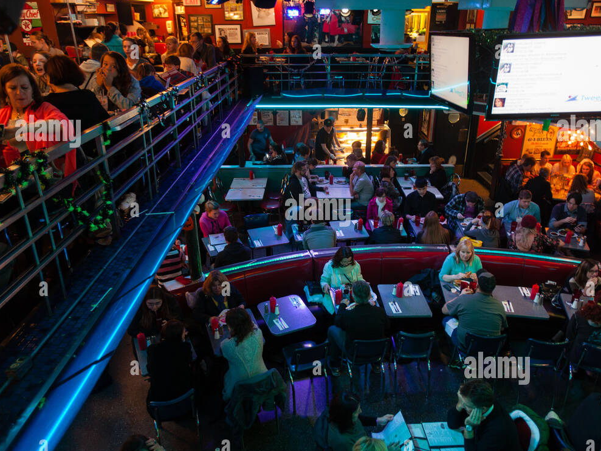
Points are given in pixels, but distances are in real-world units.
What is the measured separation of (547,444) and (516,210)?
4.60m

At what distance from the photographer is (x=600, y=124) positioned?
1098 mm

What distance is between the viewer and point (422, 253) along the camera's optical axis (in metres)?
6.14

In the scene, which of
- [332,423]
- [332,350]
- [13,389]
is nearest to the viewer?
[13,389]

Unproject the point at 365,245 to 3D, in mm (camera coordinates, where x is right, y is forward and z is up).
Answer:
(997, 6336, -305)

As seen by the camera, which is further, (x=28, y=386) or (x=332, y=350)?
(x=332, y=350)

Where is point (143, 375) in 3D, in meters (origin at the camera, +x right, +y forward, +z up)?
(-1.73, 4.65, -1.66)

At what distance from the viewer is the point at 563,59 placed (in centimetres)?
281

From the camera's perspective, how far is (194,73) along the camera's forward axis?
301 inches

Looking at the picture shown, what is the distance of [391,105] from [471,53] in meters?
7.70

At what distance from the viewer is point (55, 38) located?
32.0 feet

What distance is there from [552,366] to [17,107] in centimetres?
571

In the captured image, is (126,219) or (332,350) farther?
(332,350)

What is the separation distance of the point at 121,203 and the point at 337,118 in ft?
32.6

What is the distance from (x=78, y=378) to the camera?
8.09ft

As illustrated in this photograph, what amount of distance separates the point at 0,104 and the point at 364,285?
3.60m

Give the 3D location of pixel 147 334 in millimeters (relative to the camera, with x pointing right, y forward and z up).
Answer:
(-1631, 4538, -1176)

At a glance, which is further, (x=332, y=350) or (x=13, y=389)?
(x=332, y=350)

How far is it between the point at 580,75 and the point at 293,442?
4084 millimetres

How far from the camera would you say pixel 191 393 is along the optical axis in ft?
13.0

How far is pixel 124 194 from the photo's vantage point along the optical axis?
418 cm

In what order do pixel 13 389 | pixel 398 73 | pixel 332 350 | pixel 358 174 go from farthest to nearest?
pixel 398 73
pixel 358 174
pixel 332 350
pixel 13 389

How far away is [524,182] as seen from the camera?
28.6ft
